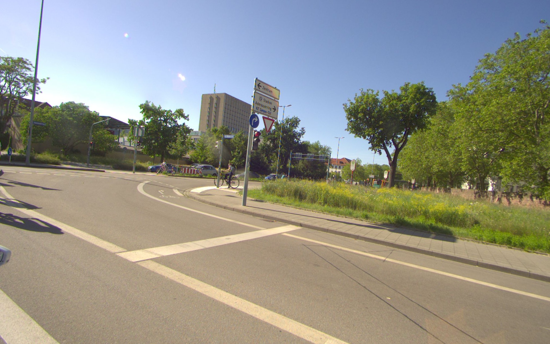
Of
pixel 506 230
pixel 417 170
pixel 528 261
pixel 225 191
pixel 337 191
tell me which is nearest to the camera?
pixel 528 261

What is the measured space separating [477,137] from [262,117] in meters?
34.6

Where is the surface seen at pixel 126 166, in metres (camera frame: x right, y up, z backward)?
(-20.83, 1.77, -39.25)

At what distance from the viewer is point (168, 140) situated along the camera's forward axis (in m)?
50.4

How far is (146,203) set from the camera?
10.5m

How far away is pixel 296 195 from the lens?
49.6 ft

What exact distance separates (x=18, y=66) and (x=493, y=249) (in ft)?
231

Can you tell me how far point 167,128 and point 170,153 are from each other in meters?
7.42

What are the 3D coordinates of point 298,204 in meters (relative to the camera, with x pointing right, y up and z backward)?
(1.03, -1.12, -13.44)

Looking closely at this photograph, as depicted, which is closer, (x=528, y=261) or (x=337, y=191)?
(x=528, y=261)

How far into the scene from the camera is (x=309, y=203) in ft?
47.4

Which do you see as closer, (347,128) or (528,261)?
(528,261)

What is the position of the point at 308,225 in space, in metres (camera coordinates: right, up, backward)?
(1.08, -1.48, -9.55)

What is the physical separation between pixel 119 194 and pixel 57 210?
4612mm

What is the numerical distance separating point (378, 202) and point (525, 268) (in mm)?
6644

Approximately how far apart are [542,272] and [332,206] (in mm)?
7906

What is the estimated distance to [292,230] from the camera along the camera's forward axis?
8.79m

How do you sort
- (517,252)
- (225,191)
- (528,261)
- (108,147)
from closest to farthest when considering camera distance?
(528,261) < (517,252) < (225,191) < (108,147)

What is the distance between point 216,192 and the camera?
16.7 m

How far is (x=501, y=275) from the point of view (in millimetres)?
6475

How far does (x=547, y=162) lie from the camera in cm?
2752

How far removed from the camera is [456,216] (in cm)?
1169

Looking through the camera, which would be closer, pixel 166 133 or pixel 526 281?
pixel 526 281
